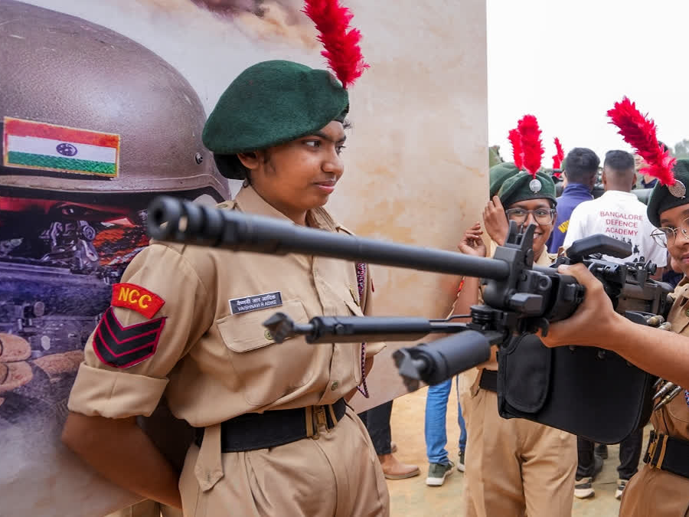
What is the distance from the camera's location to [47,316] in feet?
5.22

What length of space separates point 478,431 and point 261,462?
144 centimetres

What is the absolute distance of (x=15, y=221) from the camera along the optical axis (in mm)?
1518

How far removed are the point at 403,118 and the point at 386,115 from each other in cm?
11

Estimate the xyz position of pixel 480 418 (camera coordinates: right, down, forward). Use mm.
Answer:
(606, 713, 2751)

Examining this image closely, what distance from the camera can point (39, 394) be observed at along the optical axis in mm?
1589

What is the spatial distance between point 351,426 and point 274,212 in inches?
25.7

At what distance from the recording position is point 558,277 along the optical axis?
1.14m

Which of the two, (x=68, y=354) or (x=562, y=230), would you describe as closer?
(x=68, y=354)

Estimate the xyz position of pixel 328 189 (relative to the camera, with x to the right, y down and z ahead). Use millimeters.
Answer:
(-47, -198, 1798)

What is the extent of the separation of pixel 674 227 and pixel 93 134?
1700 millimetres

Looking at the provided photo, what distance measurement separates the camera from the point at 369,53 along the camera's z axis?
251cm

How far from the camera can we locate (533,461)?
8.67 feet

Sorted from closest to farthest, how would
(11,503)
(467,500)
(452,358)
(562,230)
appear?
(452,358), (11,503), (467,500), (562,230)

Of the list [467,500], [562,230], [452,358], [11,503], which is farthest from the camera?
[562,230]

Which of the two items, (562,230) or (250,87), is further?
(562,230)

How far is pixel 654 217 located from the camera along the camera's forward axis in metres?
2.02

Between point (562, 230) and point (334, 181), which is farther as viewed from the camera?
point (562, 230)

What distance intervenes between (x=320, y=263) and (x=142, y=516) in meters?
1.06

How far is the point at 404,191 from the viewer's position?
8.81 feet

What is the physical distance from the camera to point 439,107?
2861mm

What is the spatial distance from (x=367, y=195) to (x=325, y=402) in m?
1.06

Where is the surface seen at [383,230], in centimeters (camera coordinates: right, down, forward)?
(17, -12, 259)
